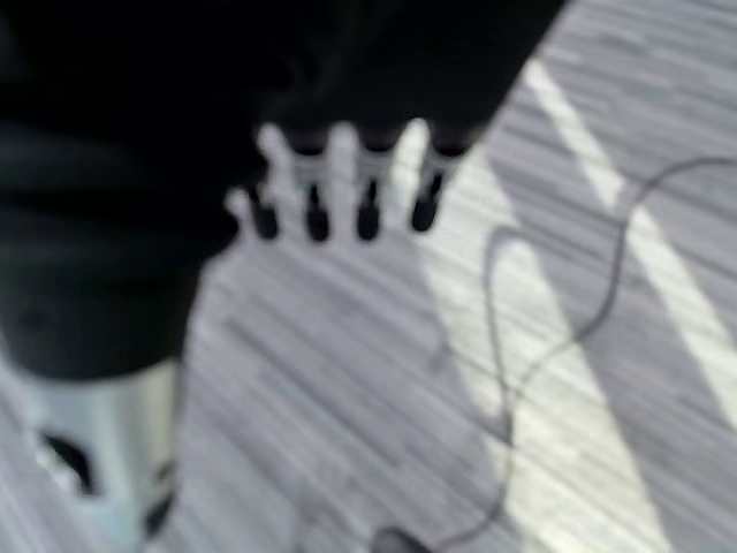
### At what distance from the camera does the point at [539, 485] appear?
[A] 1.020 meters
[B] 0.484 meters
B

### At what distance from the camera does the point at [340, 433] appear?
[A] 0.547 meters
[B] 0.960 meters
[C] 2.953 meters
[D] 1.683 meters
A

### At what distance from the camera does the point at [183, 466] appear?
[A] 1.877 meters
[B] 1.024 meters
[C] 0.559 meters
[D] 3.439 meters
C

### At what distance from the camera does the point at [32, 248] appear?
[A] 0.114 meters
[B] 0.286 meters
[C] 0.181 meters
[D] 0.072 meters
D

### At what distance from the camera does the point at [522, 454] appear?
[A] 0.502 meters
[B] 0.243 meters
A

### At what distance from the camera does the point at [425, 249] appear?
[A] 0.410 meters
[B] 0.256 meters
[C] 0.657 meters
C

